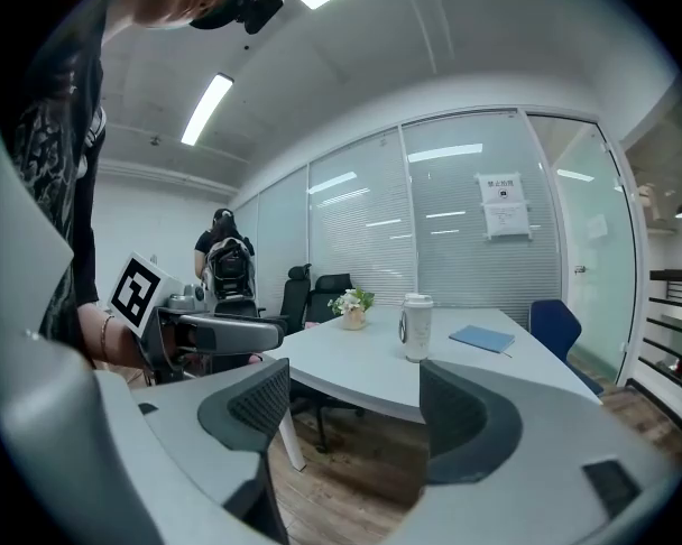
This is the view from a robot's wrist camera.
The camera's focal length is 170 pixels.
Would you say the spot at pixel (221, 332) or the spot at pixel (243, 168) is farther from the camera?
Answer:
The spot at pixel (243, 168).
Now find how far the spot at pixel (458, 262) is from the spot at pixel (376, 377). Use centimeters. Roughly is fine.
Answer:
107 cm.
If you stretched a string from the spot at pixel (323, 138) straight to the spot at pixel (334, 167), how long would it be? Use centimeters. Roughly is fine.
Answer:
53 cm.
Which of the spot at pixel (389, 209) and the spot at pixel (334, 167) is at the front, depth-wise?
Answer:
The spot at pixel (389, 209).
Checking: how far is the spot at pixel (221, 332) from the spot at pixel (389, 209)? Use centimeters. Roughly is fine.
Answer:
145 cm.
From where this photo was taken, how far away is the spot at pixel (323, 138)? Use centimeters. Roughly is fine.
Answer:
178 cm.
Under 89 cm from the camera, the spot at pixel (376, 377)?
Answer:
Yes.
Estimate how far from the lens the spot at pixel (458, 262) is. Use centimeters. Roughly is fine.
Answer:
107 cm.
